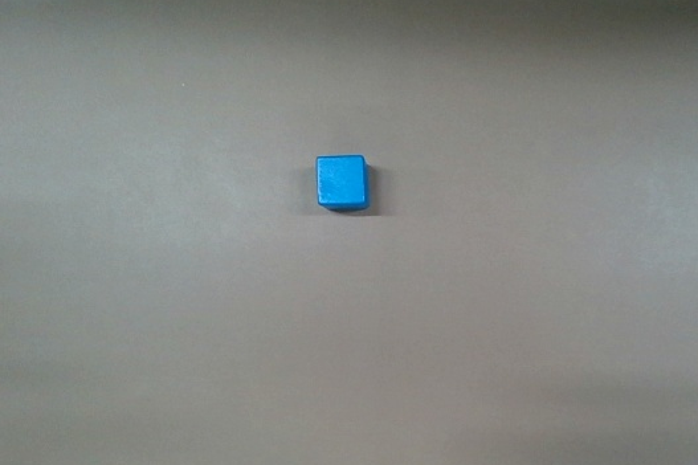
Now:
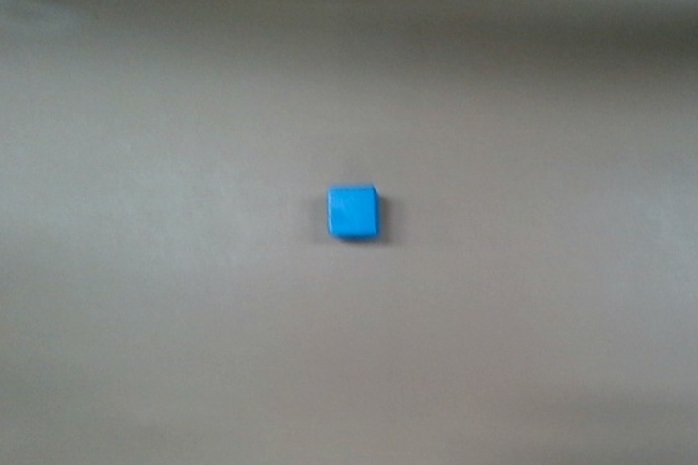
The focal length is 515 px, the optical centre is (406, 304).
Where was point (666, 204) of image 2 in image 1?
[655, 172]
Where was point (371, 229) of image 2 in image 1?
[361, 199]
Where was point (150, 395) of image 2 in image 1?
[144, 367]
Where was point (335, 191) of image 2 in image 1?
[324, 161]
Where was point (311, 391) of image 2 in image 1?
[304, 361]
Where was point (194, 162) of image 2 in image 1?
[183, 134]
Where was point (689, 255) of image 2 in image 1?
[677, 222]
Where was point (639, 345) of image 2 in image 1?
[627, 312]
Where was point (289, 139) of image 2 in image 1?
[278, 110]
